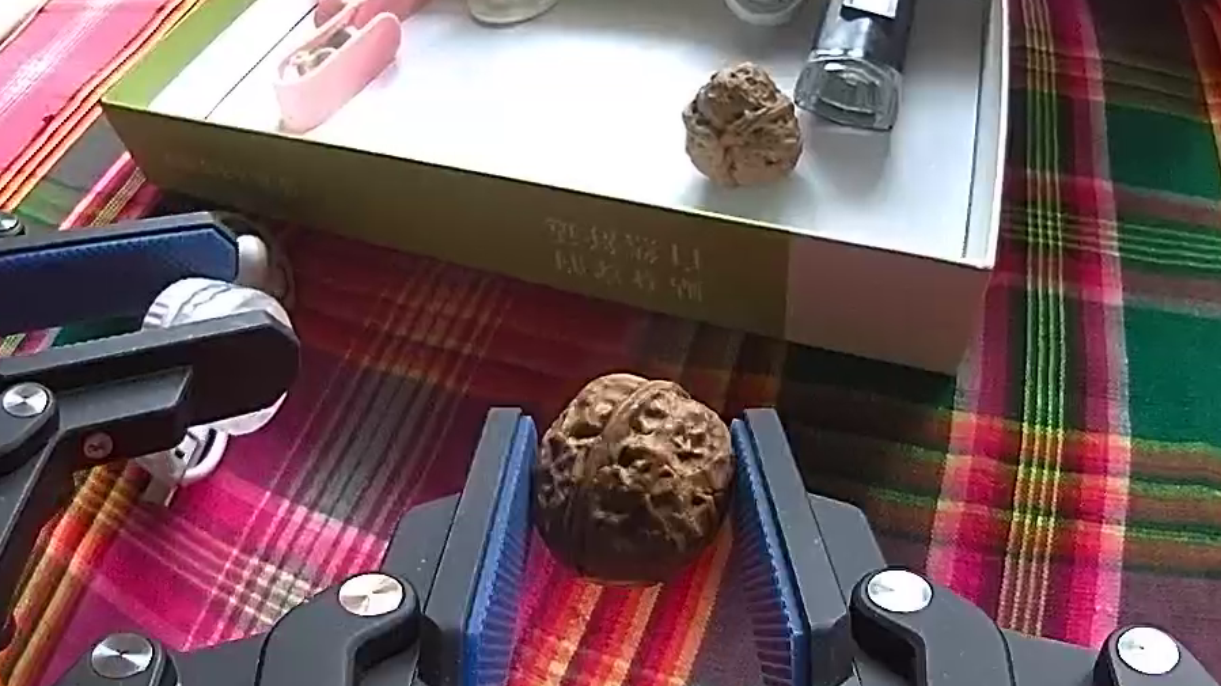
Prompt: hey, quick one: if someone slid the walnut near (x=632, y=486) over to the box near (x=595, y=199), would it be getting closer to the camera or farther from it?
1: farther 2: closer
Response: 1

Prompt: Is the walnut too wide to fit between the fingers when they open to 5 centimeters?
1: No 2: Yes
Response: 1

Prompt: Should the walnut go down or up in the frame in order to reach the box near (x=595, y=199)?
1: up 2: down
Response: 1

